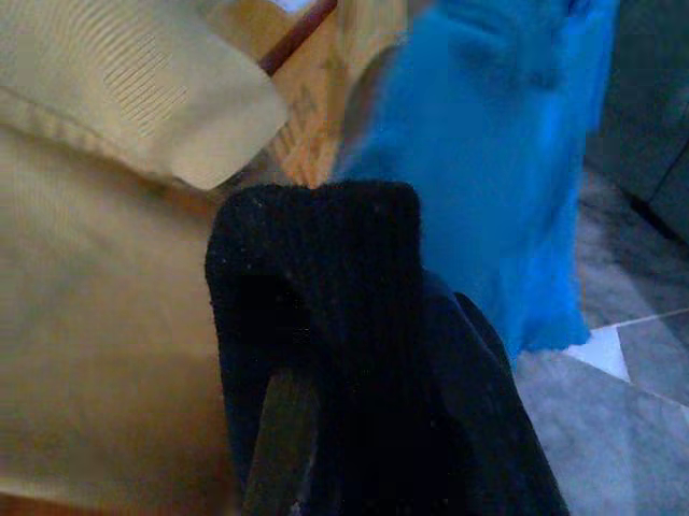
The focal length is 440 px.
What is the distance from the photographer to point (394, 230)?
55 millimetres

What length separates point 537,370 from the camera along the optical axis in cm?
73.0

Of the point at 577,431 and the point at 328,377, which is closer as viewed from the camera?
the point at 328,377

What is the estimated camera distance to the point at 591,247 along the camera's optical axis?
865 millimetres

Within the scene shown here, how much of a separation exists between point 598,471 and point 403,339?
0.743m

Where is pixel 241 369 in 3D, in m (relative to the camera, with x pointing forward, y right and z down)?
(0.077, -0.019, 0.020)

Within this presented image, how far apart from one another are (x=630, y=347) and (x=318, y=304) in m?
0.839

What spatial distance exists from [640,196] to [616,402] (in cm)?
40.2

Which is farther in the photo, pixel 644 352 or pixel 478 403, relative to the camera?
pixel 644 352

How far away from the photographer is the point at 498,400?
0.202ft

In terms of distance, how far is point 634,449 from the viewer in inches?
25.25

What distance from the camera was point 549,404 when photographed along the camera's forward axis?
27.38 inches

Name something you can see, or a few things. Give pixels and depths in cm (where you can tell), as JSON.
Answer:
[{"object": "yellow garment", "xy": [98, 270]}, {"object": "black cloth", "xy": [355, 356], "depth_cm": 5.7}]

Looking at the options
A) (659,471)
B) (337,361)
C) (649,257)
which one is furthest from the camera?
(649,257)

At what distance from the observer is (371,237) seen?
0.054m

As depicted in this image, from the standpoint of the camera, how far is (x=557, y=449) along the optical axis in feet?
2.153

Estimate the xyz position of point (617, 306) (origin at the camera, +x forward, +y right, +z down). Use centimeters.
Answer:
(77.8, 48.5, 9.1)
